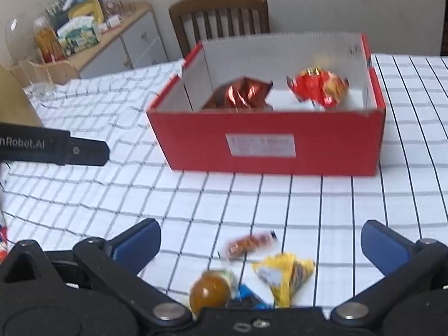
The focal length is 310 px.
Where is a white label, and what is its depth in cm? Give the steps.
Location: (242, 145)
Opposite edges: (228, 145), (294, 146)
Apparent span = sqrt((294 - 228)^2 + (146 - 145)^2) = 66 px
Physical span: about 7.8 cm
Depth = focal length * physical span / apparent span = 310 * 7.8 / 66 = 36.6 cm
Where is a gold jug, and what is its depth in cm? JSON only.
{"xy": [6, 101], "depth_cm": 47.4}
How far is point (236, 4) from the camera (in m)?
1.113
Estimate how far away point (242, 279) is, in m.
0.297
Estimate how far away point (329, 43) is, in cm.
46.9
